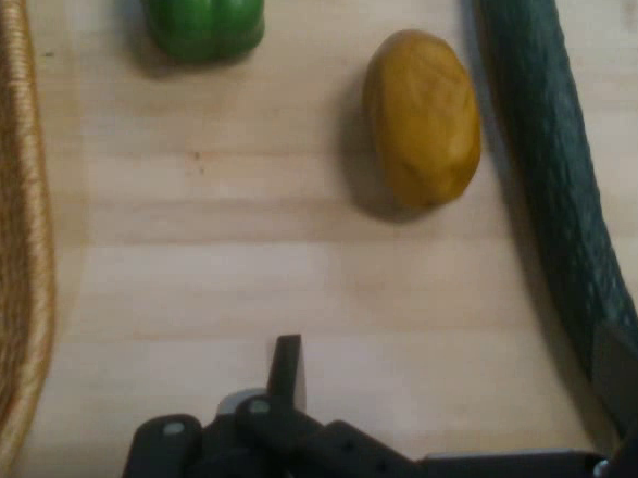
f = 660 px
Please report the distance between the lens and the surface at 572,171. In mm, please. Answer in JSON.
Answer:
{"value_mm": 332}
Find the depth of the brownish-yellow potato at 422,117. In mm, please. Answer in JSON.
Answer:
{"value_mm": 312}
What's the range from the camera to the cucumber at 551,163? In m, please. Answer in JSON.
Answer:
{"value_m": 0.336}
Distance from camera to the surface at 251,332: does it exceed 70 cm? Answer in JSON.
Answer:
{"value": false}
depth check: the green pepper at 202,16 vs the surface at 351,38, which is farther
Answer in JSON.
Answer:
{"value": "surface at 351,38"}
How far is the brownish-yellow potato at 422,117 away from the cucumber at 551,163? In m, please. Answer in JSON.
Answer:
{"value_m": 0.076}
